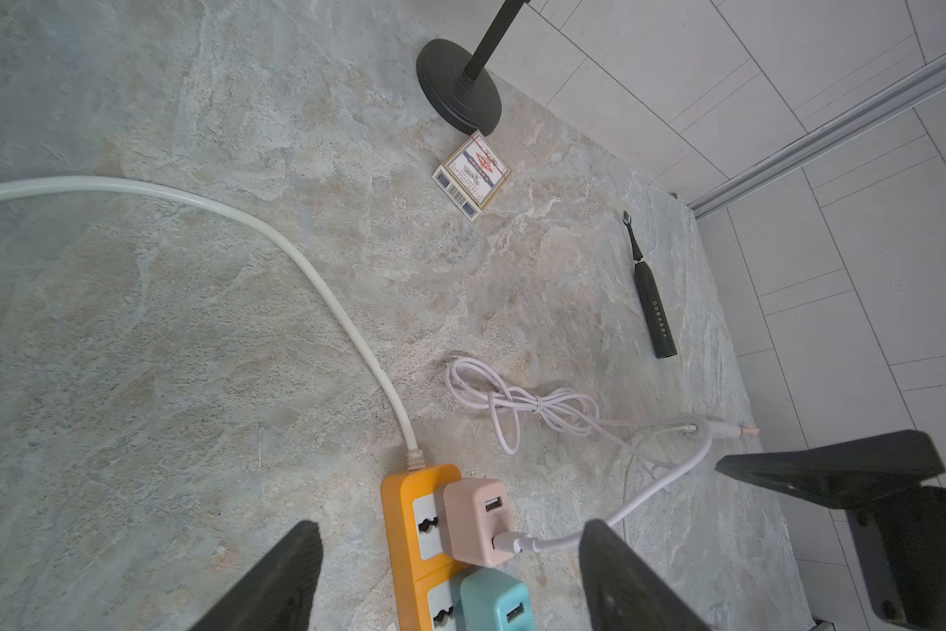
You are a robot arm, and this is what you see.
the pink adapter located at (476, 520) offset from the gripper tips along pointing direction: 73 mm
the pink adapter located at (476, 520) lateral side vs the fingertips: right
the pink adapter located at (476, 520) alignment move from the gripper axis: 13 mm right; 95 mm down
